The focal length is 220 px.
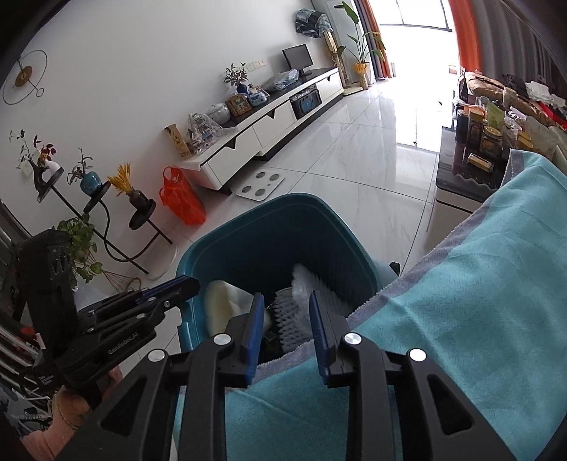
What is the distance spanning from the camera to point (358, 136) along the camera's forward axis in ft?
4.70

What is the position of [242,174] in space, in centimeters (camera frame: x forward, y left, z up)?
(154.1, 32.1, 53.2)

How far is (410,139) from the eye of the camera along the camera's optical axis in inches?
49.32

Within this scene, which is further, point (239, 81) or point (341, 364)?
point (239, 81)

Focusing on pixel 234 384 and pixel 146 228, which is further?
pixel 146 228

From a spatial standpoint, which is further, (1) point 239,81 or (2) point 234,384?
(1) point 239,81

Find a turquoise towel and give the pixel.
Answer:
(478,284)

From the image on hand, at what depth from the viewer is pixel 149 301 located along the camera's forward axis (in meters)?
0.13

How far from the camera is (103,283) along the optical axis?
44.37 inches

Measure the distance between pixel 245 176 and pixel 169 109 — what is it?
0.76 metres

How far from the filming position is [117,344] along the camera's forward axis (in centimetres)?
9.6

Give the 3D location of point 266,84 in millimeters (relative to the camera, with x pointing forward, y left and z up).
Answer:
(1561, 174, 1440)

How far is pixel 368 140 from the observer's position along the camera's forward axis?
1372 millimetres

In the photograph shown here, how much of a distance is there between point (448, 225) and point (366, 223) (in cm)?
43.4

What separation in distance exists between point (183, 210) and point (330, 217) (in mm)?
1250

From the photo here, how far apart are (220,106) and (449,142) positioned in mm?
1441

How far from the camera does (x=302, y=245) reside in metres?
0.28

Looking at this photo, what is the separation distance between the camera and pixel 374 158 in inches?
48.24
